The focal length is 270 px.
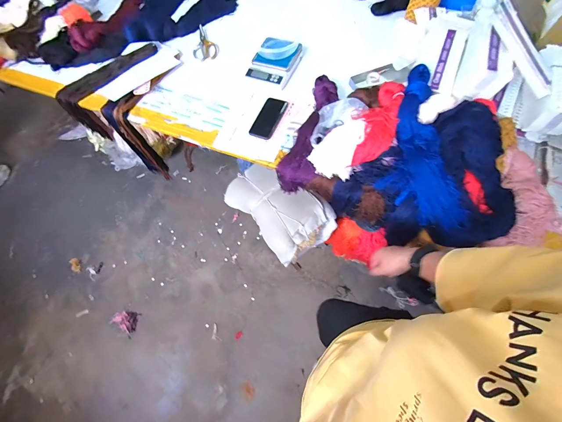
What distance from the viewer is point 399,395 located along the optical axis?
218mm

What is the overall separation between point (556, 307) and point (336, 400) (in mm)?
234

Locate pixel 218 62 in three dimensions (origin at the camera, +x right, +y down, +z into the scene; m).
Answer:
(-0.247, -0.586, 1.050)

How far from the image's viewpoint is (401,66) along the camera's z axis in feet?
3.22

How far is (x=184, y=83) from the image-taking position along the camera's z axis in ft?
3.36

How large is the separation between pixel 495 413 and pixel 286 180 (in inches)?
27.95

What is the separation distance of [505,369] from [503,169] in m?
0.73

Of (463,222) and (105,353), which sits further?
(105,353)

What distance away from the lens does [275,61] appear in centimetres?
99.2

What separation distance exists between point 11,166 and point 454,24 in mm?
2573

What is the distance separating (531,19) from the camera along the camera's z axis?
971 millimetres

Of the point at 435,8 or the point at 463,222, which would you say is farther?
the point at 435,8

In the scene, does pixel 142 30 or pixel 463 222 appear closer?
pixel 463 222

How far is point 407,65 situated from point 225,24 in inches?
31.40

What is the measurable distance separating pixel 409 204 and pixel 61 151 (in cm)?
219.6

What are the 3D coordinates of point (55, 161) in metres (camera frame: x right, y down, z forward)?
(-1.515, -0.335, 1.790)

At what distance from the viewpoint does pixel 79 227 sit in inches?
61.23

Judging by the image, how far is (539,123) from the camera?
2.559ft

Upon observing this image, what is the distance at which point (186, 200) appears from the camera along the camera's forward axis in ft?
5.26

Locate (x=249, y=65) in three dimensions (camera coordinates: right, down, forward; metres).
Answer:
(-0.118, -0.546, 0.999)

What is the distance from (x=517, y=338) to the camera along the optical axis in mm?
186

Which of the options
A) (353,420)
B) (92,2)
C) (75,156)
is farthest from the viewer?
(75,156)

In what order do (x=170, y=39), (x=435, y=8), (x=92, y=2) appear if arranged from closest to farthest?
(x=435, y=8) < (x=170, y=39) < (x=92, y=2)
